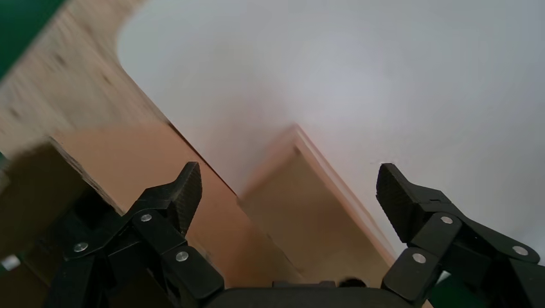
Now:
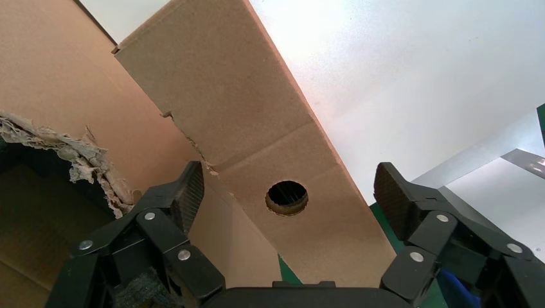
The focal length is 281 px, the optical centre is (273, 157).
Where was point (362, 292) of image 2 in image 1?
on the gripper
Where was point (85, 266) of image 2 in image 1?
on the gripper
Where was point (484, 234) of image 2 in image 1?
on the gripper
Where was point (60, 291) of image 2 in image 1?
on the gripper
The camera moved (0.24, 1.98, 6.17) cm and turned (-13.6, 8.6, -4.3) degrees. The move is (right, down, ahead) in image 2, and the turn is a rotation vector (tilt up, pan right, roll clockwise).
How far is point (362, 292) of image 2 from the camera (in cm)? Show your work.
Same point in image 1: it moves with the camera, so can't triangulate
Estimated depth ≈ 7.2 cm
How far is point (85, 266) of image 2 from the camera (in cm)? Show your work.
Same point in image 1: it moves with the camera, so can't triangulate
Estimated depth ≈ 8.2 cm
